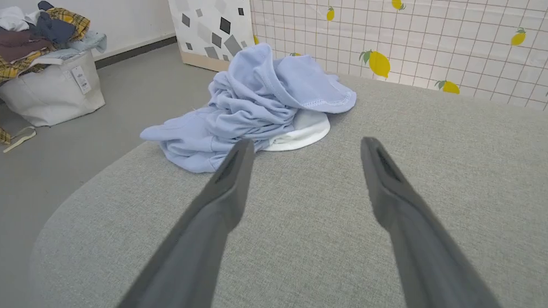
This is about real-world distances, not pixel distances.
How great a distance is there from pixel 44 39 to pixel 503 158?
1.310 meters

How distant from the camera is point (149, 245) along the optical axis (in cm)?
26.0

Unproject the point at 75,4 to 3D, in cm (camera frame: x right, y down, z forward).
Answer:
(-98.1, -73.7, 132.1)

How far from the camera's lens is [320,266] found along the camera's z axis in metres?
0.220

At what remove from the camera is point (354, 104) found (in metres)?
0.395

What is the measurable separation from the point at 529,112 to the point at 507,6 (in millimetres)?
487

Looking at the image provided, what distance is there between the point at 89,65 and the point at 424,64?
1.266 m

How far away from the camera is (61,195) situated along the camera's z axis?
81.7cm

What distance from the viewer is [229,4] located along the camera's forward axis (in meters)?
1.098

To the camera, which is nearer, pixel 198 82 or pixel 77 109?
pixel 77 109

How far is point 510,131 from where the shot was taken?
316mm

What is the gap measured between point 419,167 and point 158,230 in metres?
0.267

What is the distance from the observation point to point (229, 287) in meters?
0.223

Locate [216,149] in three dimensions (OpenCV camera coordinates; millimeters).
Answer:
(-63, -6, 309)

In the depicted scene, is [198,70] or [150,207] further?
[198,70]

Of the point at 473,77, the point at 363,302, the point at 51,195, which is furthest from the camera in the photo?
the point at 51,195

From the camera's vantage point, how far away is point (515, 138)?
30.3 centimetres

